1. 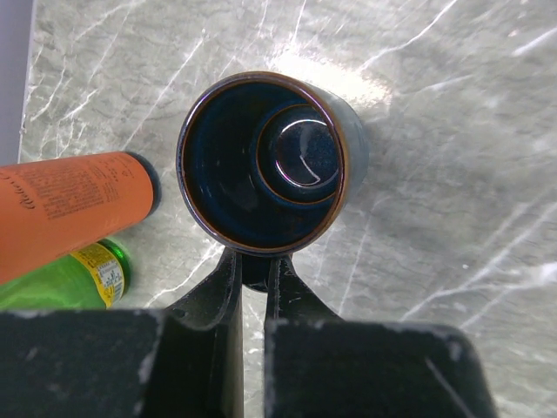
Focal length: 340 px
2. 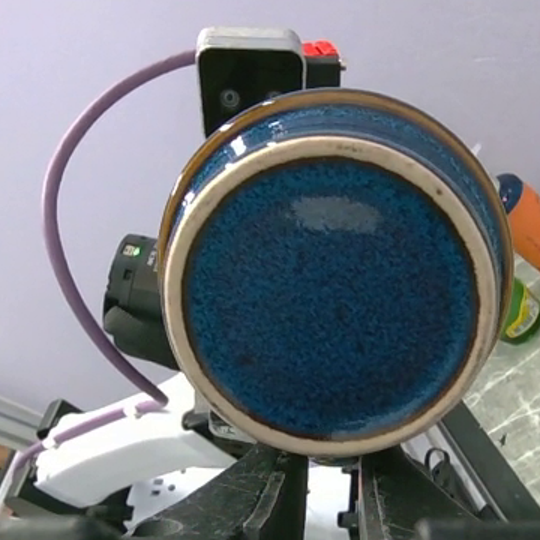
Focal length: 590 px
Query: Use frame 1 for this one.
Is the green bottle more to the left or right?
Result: left
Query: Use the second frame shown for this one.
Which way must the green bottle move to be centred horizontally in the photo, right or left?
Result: left
